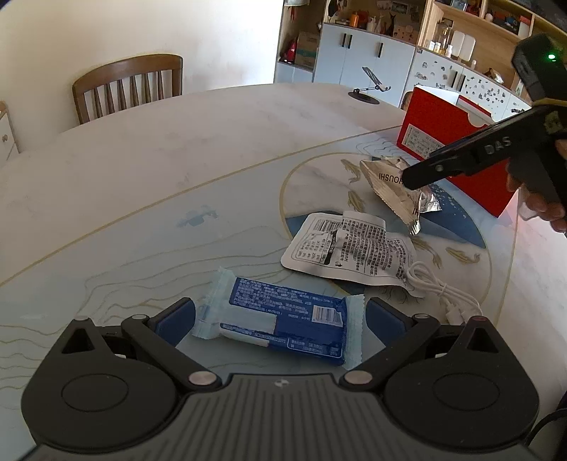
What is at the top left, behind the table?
It is a wooden chair with a slatted back.
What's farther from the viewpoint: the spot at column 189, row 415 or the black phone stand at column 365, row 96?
the black phone stand at column 365, row 96
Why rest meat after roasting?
Resting lets the juices settle back through the meat so it stays moist when cut.
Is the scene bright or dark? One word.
Bright
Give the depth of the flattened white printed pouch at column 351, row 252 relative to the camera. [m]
0.159 m
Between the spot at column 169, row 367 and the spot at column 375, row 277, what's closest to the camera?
the spot at column 169, row 367
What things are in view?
Packets, cable, red box, chair, cabinets, robot arm
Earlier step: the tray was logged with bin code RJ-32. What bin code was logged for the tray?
The tray's bin code was RJ-32.
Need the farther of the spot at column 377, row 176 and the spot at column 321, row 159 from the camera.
the spot at column 321, row 159
